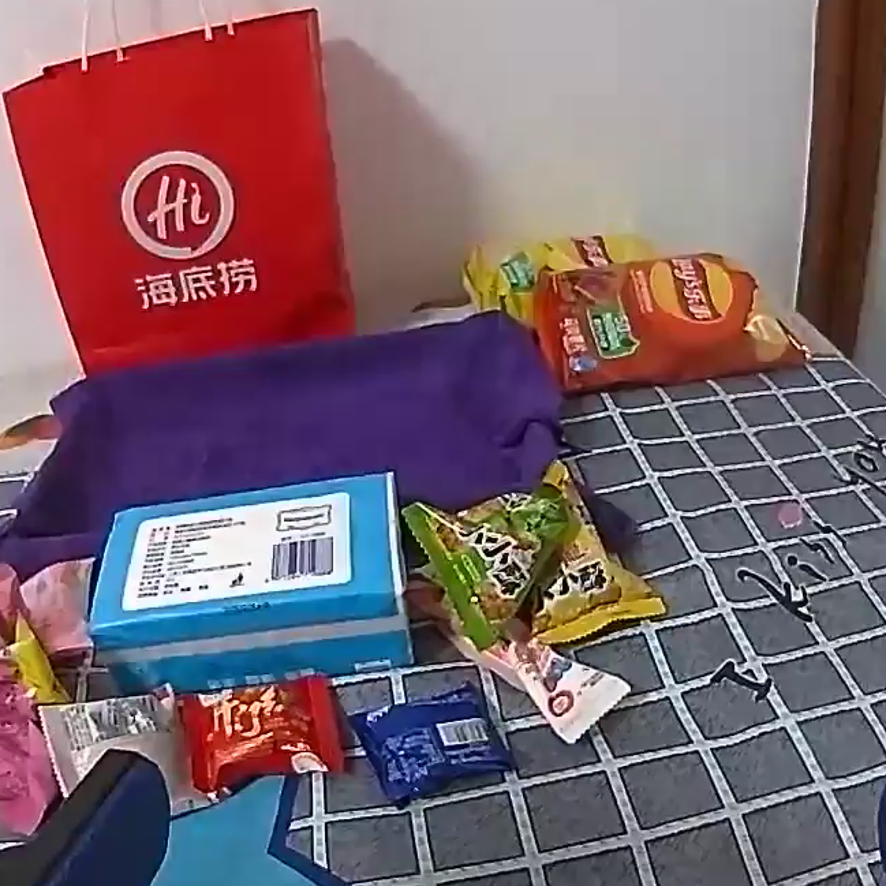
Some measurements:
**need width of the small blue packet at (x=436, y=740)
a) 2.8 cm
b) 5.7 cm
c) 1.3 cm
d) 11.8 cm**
b) 5.7 cm

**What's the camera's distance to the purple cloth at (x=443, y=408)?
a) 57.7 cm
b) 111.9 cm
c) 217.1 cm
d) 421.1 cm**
a) 57.7 cm

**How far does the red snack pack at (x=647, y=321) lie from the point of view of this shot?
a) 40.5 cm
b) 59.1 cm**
b) 59.1 cm

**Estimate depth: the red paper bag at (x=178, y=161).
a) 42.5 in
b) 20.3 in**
b) 20.3 in

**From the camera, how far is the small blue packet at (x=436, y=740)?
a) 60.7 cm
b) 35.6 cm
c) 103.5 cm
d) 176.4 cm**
b) 35.6 cm

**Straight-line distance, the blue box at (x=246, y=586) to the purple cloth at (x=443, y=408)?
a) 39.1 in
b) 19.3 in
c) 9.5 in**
c) 9.5 in

